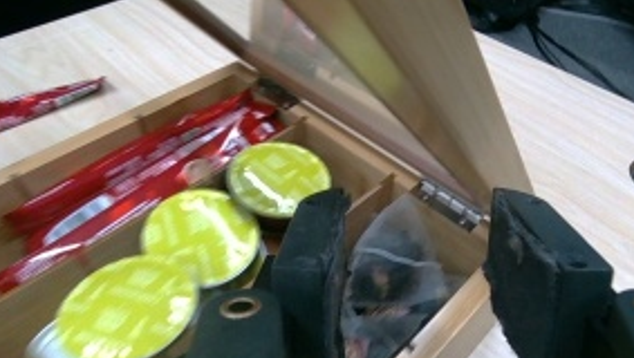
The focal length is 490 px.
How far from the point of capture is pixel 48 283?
0.754 ft

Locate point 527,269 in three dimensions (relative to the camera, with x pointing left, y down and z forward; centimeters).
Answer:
(-3.6, 1.5, 7.8)

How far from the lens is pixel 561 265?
68 millimetres

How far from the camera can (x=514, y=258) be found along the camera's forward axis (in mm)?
85

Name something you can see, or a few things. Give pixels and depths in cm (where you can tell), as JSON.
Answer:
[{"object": "hinge", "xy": [451, 206], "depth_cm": 24.3}, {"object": "lid", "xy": [395, 36]}]

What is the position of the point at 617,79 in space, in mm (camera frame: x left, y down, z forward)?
(-1016, -339, 1544)

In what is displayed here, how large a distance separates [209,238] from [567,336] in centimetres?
19.3

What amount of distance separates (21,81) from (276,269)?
1.559 feet

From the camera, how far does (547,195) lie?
34.6 cm

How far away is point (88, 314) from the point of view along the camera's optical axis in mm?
202

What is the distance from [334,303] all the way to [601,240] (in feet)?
0.997

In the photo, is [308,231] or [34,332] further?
[34,332]

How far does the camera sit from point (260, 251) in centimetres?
24.5

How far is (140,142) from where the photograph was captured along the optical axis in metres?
0.294

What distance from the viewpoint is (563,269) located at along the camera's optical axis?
0.221 ft

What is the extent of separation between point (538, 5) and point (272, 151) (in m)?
1.900

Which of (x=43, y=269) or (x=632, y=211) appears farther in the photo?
(x=632, y=211)

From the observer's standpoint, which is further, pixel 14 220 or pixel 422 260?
pixel 14 220
